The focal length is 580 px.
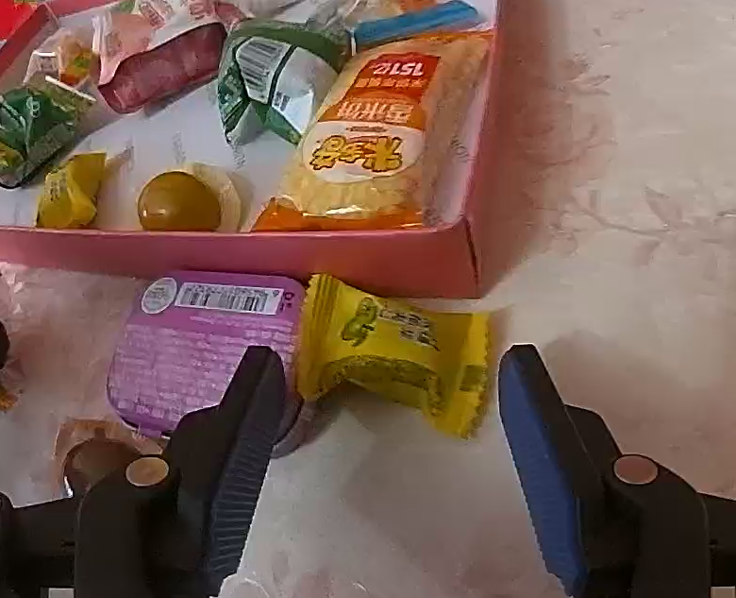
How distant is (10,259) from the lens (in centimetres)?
20.0

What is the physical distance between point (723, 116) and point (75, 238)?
8.21 inches

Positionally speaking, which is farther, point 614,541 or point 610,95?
point 610,95

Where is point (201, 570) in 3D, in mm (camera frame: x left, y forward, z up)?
(22, 70, -37)

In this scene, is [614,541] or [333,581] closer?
[614,541]

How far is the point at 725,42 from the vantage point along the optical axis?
17.1 centimetres

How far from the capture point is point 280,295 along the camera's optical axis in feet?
0.473

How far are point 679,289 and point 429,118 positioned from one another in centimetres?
8.3

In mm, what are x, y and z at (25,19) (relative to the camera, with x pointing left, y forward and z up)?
(230, 300, 173)

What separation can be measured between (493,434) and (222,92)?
14.0cm

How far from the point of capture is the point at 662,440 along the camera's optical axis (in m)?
0.117

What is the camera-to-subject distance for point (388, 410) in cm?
13.9

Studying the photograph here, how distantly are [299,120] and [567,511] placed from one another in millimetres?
145

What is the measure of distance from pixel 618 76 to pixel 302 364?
14.2 centimetres

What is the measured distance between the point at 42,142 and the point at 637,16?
0.257 m

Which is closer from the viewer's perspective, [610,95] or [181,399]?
[181,399]

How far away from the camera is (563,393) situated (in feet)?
0.425

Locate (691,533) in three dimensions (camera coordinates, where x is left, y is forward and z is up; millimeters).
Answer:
(-42, 64, -33)

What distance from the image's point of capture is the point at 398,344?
127 millimetres

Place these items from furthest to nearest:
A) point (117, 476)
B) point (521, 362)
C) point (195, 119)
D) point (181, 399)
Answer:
point (195, 119), point (181, 399), point (521, 362), point (117, 476)

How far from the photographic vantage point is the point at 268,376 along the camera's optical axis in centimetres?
11.1

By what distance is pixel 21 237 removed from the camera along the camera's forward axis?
0.568 ft

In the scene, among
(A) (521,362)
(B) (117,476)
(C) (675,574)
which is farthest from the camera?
(A) (521,362)
